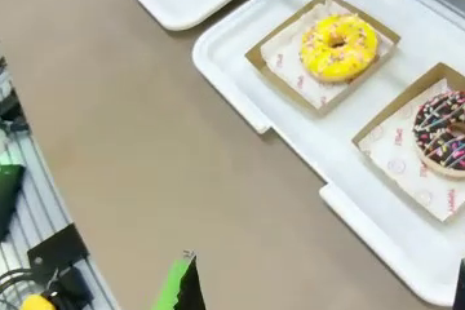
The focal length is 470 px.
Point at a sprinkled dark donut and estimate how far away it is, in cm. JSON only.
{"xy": [459, 131], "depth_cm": 46.0}
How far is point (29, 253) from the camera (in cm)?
66.1
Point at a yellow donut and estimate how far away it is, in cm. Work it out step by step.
Location: (337, 51)
Edges: (313, 74), (364, 22)
Apparent span = √((364 − 313)² + (74 − 22)²) = 73 px
Physical span ≈ 8.8 cm
Distance = focal length × physical span ÷ apparent span = 470 × 8.8 ÷ 73 = 56.7 cm
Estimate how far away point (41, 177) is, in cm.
75.8
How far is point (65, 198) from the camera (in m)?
0.548
